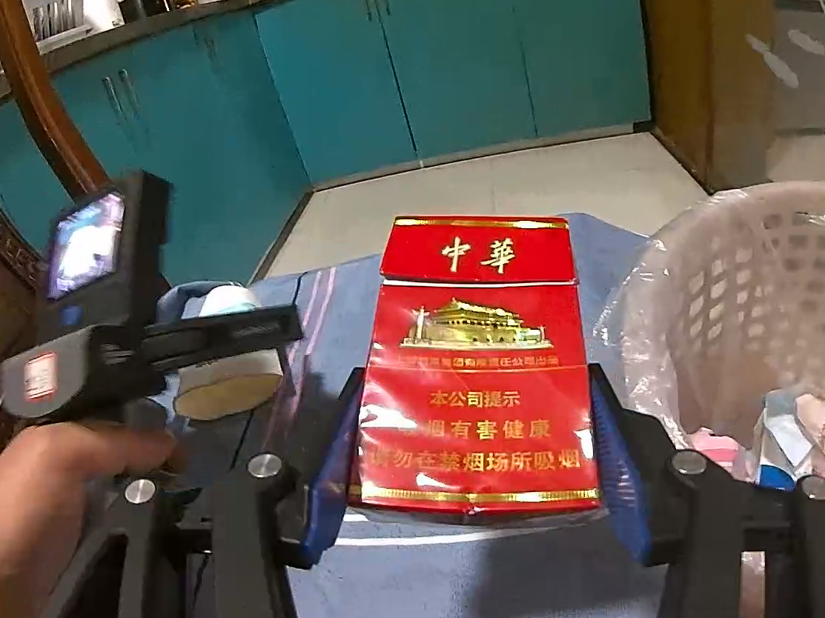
1. At which pixel can you see a red cigarette pack, and how far away, in centimetres?
[478, 373], 11 cm
